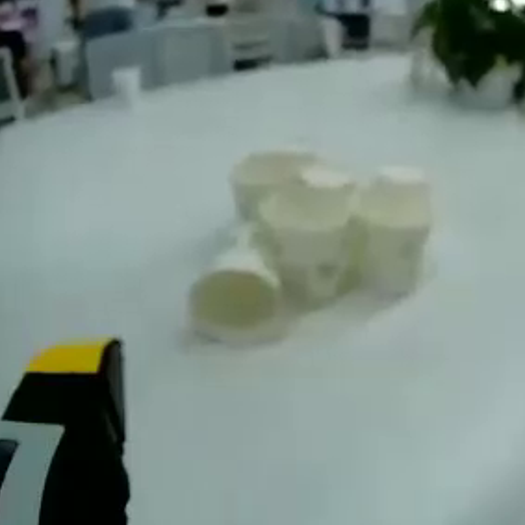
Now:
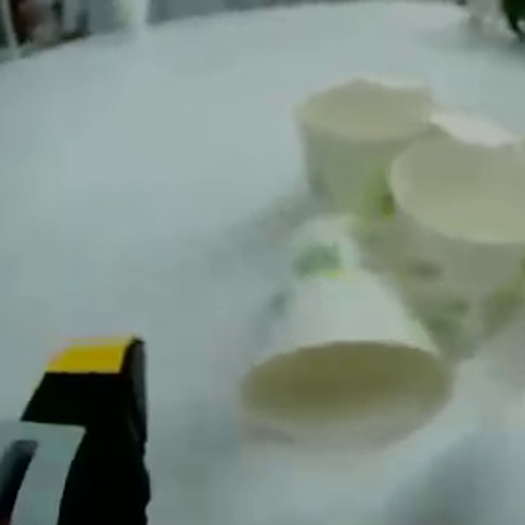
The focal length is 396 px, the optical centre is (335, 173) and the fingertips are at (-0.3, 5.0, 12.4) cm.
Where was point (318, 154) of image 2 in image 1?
[243, 196]
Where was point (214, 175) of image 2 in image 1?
[187, 213]
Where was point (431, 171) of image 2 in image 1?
[287, 201]
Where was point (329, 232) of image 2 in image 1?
[236, 233]
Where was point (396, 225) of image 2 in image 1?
[264, 228]
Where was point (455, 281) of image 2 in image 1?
[294, 255]
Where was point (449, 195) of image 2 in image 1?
[294, 213]
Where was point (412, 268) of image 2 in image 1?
[274, 248]
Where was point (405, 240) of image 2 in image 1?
[271, 234]
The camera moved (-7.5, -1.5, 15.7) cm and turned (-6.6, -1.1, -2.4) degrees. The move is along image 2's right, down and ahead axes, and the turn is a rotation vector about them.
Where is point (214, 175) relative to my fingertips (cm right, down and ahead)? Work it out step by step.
In image 1: (187, 213)
Lens distortion: too large to triangulate
Depth ≈ 30.3 cm
Right of the camera ≈ -9.6 cm
Down from the camera ≈ 0.2 cm
Offset = (right, down, depth) − fingertips = (-9.6, 0.2, 30.3) − (-0.3, 5.0, 12.4) = (-9.3, -4.8, 17.9) cm
Between the fingers? no
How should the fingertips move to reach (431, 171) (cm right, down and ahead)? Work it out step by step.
In image 1: (287, 201)
Lens distortion: small
Corrected for the turn = (287, 201) rotated by (6.6, 1.1, 2.4) degrees = (295, 153)
Disparity in x = 295 − 431 = -136 px
Pixels from centre = 295 − 335 = -40 px
Depth = (focal length × move right − pixels from centre × move ahead) / disparity = (396 × (-7.5) − (-40) × 15.7) / (-136) = (-2970 − (-628)) / (-136) = -2342 / (-136) = 17.2 cm
Right of the camera = (x − centre x) × depth / focal length = (431 − 335) × 17.2 / 396 = 4.2 cm
Down from the camera = (y − centre y) × depth / focal length = (171 − 173) × 17.2 / 396 = -0.1 cm
Offset = (right, down, depth) − fingertips = (4.2, -0.1, 17.2) − (-0.3, 5.0, 12.4) = (4.5, -5.1, 4.8) cm
Between the fingers? no
